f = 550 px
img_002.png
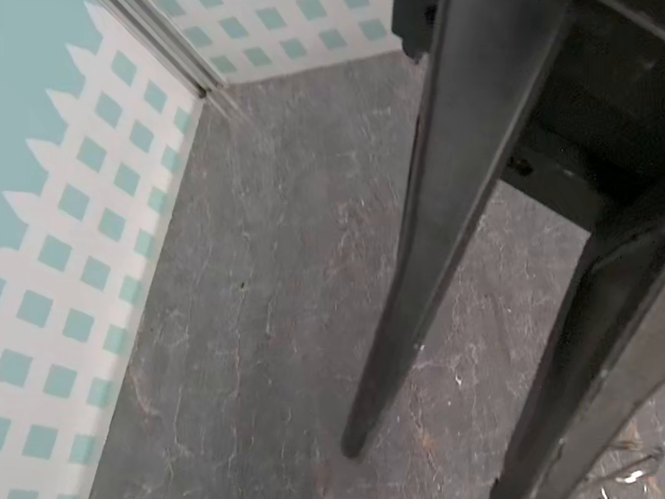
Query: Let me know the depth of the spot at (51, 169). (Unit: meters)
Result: 0.679 m.
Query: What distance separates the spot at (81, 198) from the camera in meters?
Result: 0.705 m.
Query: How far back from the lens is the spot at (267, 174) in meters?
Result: 0.695 m.
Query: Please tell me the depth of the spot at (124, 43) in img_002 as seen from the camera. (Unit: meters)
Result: 0.774 m.
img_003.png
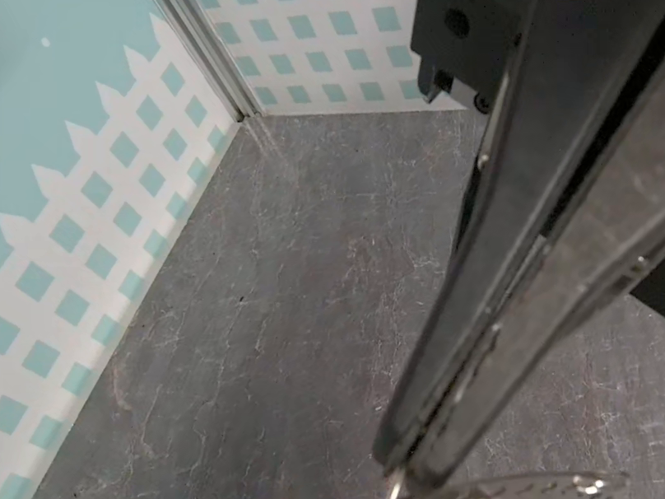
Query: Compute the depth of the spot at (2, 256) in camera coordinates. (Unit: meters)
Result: 0.626 m.
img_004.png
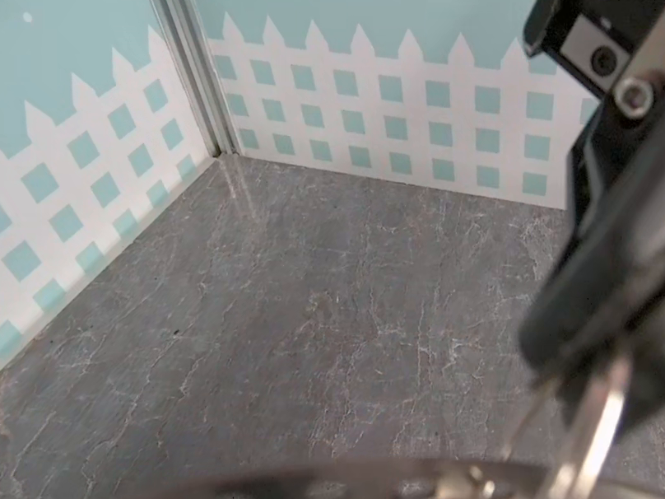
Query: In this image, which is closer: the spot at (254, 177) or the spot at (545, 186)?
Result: The spot at (545, 186).
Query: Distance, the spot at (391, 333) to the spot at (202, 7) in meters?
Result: 0.462 m.
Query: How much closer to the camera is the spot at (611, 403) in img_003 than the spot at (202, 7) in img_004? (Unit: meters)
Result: 0.336 m.
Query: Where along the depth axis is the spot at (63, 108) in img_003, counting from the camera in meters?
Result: 0.678 m.
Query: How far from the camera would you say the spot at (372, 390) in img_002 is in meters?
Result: 0.095 m.
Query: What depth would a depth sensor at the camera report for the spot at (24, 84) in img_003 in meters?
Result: 0.644 m.
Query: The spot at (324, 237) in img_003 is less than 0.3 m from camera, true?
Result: No.
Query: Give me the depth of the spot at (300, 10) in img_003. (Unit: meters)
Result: 0.730 m.
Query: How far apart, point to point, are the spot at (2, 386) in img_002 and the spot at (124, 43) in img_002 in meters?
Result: 0.408 m.
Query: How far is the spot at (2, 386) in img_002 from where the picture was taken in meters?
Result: 0.611 m.
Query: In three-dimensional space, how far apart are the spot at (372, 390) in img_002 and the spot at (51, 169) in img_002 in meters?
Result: 0.665 m.
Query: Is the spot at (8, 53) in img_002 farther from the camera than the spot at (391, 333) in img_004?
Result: Yes.
